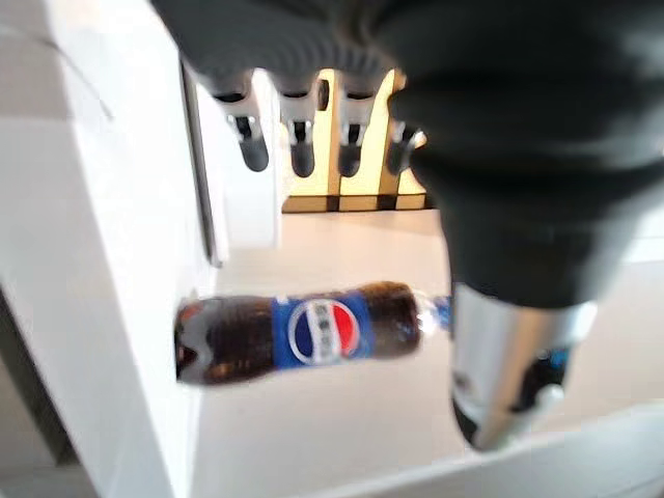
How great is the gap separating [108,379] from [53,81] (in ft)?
0.43

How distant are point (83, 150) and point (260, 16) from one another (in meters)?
0.09

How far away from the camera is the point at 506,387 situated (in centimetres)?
8.5

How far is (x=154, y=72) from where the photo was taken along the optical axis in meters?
0.21

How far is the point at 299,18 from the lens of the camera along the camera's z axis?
65 mm

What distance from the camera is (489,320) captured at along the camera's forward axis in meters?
0.08

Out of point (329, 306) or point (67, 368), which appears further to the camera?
point (329, 306)

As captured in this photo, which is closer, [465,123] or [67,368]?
[465,123]

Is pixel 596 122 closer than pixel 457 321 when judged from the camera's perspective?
Yes

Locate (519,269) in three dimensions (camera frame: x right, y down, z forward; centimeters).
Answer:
(3.6, 0.0, 6.6)

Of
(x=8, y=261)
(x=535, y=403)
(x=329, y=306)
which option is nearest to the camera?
(x=535, y=403)

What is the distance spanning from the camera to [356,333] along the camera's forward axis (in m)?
0.23

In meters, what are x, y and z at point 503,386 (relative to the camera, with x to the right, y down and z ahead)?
(0.043, 0.031, 0.085)

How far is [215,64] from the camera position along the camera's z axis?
0.09 meters

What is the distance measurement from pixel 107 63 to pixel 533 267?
17.5cm

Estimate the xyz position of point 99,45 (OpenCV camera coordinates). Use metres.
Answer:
(-0.096, -0.088, 0.128)

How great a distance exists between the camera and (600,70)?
43 mm

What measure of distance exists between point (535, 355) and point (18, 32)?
6.44 inches

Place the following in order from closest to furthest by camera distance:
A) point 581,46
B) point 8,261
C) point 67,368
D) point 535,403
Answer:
1. point 581,46
2. point 535,403
3. point 8,261
4. point 67,368

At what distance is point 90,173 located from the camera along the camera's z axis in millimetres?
118

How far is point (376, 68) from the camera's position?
0.09 m

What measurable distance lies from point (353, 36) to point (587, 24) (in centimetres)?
4.0
